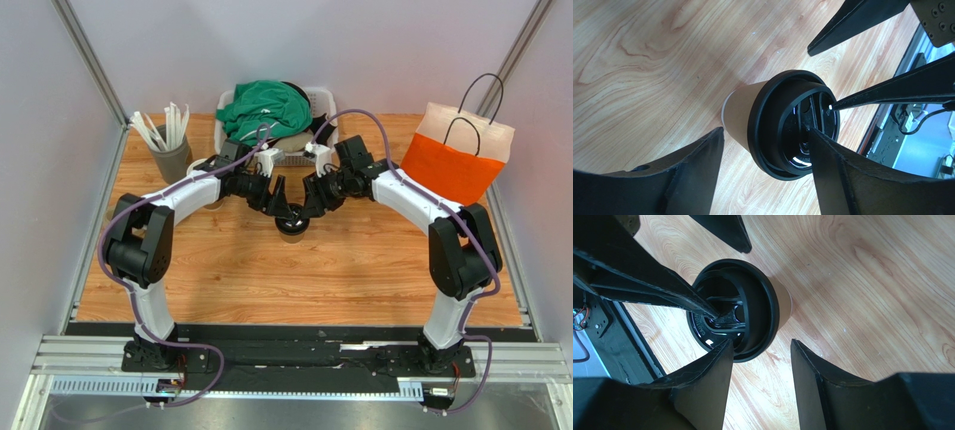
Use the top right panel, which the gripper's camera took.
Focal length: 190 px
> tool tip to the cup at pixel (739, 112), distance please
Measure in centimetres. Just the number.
2.9
